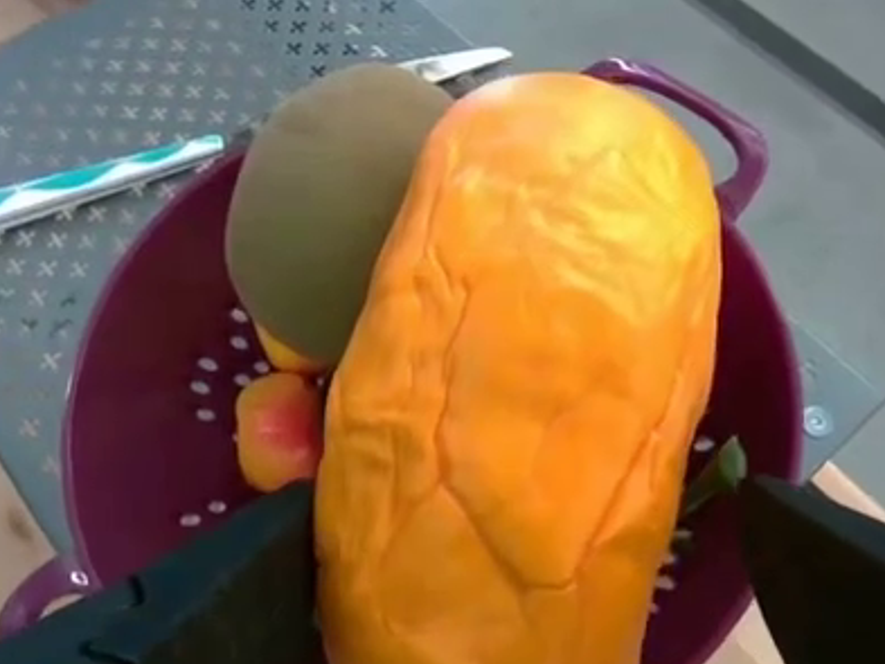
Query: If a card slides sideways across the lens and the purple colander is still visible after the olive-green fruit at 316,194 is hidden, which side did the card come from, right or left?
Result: Right
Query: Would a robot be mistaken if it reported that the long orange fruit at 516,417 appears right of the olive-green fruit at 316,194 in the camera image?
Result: No
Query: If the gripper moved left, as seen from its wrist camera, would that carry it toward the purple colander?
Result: Yes
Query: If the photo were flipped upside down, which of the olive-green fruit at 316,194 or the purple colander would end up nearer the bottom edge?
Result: The olive-green fruit
